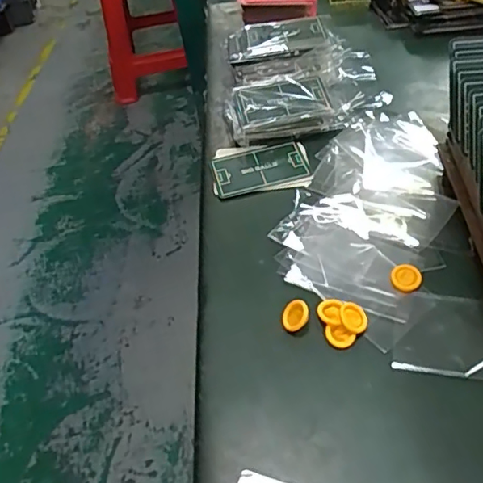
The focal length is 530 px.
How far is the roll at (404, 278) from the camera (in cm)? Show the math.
Edges: (389, 278), (422, 278)
Physical size ~ 2.3 cm
Size in the image = 422 - 389 = 33 px
Distance = focal length * physical size / size in the image = 530 * 2.3 / 33 = 36.9 cm
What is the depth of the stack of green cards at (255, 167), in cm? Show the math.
Edges: (211, 177), (308, 160)
Physical size ~ 8.9 cm
Size in the image = sqrt((308 - 211)**2 + (177 - 160)**2) = 98 px
Distance = focal length * physical size / size in the image = 530 * 8.9 / 98 = 48.1 cm
